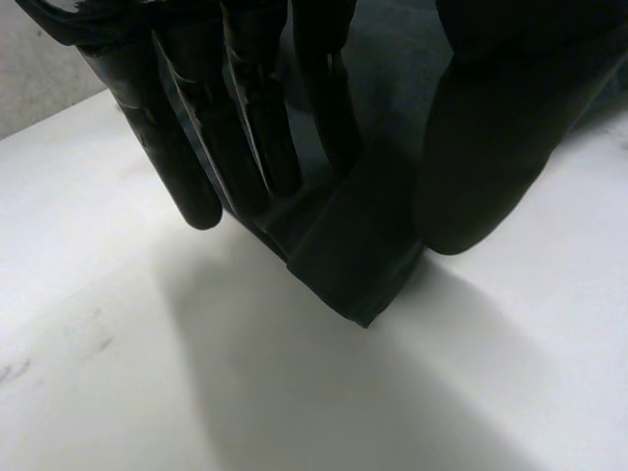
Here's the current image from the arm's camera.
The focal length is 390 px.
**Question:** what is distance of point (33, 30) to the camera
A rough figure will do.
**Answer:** 55 centimetres

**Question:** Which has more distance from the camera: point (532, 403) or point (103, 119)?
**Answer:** Point (103, 119)

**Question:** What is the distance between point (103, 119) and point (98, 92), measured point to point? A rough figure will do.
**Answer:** 15 centimetres

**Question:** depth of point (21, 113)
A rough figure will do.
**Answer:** 58 centimetres

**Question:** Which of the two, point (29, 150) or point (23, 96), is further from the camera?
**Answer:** Point (23, 96)

